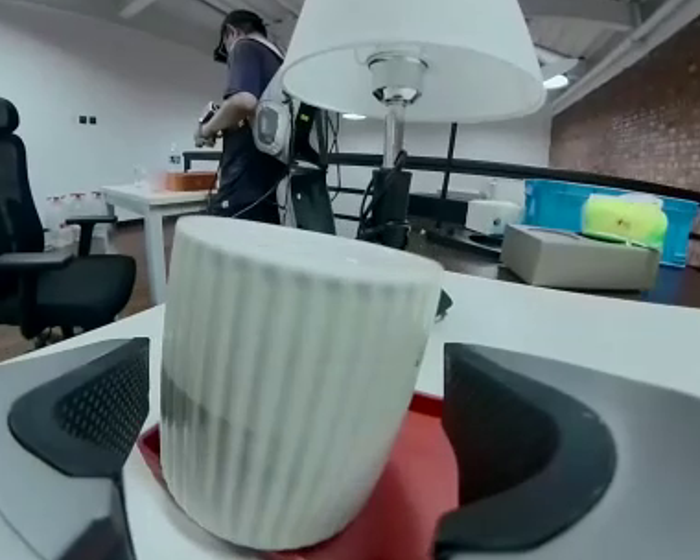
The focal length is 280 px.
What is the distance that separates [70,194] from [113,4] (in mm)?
2439

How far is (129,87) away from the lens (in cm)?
220.4

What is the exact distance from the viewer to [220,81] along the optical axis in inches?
130.84

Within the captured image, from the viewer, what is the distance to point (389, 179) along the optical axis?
225 millimetres

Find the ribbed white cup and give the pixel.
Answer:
[284,373]

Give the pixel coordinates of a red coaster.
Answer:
(409, 520)

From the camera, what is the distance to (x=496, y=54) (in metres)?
0.112

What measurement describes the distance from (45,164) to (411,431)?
12.539 feet

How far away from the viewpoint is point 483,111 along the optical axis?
0.230 m

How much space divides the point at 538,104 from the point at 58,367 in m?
0.287

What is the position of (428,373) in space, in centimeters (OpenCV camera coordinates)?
(5.6, 6.7, 20.4)

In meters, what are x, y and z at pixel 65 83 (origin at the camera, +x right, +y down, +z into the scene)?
(-3.050, -1.984, 1.513)

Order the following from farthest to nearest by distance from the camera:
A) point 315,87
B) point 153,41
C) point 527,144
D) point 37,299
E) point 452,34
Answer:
point 527,144, point 153,41, point 37,299, point 315,87, point 452,34

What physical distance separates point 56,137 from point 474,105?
12.519 feet

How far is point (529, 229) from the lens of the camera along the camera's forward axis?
1.396 feet

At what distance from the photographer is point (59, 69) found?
1375mm

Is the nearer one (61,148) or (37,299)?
(37,299)

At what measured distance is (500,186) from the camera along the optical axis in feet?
3.047

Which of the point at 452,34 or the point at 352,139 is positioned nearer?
the point at 452,34
